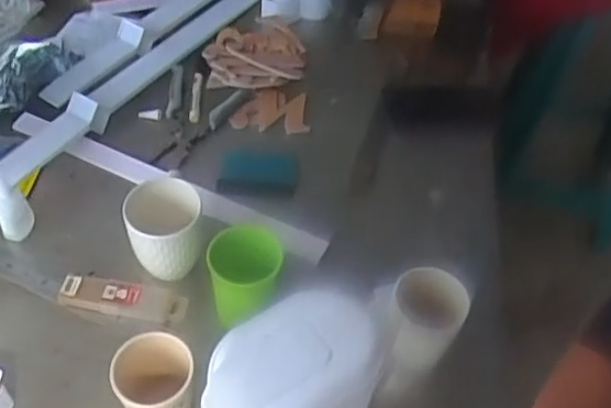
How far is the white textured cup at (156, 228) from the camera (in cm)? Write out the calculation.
Opposite edges: (165, 175), (165, 281)
Real span ≈ 11.6 cm
Span in pixels = 281 − 175 = 106 px
Focal length ≈ 680 px
Distance from the camera = focal length × real span / span in pixels = 680 × 11.6 / 106 = 74.4 cm
